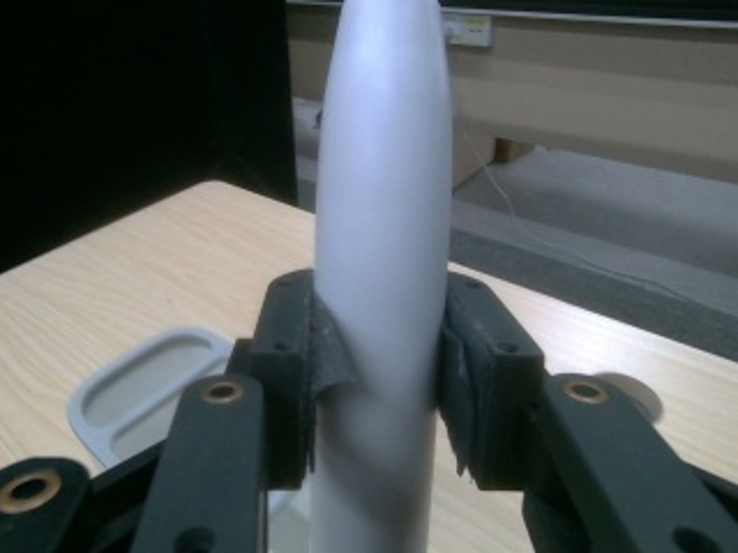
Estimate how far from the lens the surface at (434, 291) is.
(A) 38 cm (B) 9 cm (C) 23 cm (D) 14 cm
(B)
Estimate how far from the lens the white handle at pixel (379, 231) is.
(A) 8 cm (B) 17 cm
(A)
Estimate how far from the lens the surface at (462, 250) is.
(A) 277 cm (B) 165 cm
(B)
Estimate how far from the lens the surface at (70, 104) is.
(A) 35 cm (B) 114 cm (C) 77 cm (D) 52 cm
(C)
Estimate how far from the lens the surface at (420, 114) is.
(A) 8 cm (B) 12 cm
(A)
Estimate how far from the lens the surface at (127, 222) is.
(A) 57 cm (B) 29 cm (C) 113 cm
(A)
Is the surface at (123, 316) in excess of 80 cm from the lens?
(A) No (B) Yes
(A)
